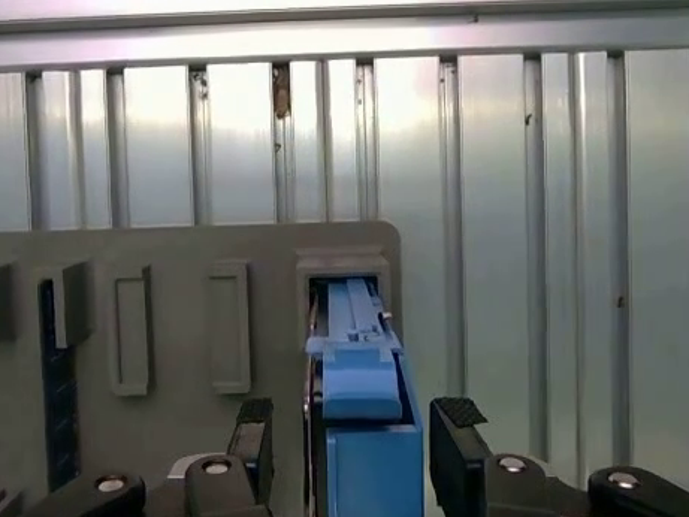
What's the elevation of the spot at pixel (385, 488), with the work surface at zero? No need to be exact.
16 cm.
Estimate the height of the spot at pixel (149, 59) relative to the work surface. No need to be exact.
0 cm.
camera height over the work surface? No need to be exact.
28 cm.
